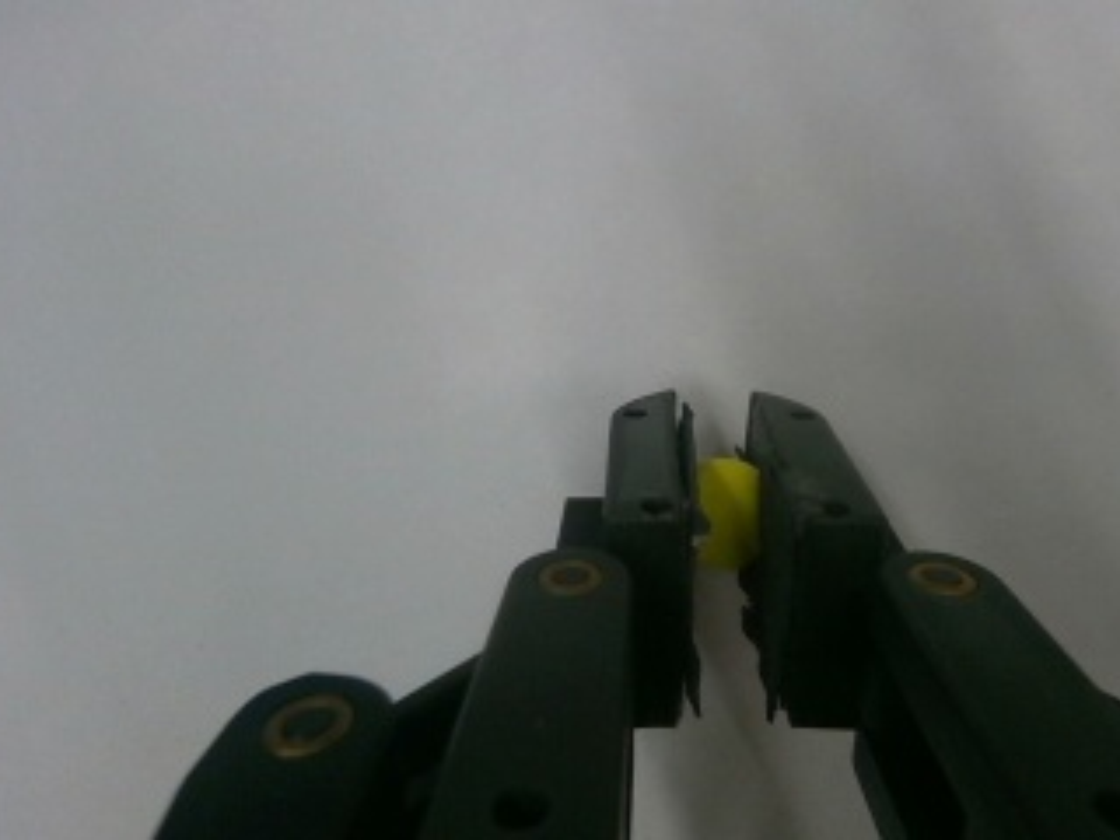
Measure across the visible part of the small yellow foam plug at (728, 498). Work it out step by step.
Real span ~ 1.3 cm
Edges: (728, 460), (728, 568)
Span in the image = 568 - 460 = 108 px
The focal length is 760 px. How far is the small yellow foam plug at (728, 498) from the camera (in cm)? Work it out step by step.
Distance = focal length * real span / span in the image = 760 * 1.3 / 108 = 9.1 cm
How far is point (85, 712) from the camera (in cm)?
11.9
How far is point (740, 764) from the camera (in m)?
0.111
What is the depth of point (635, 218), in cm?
12.4
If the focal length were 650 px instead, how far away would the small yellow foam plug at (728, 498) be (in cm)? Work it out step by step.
Distance = focal length * real span / span in the image = 650 * 1.3 / 108 = 7.8 cm
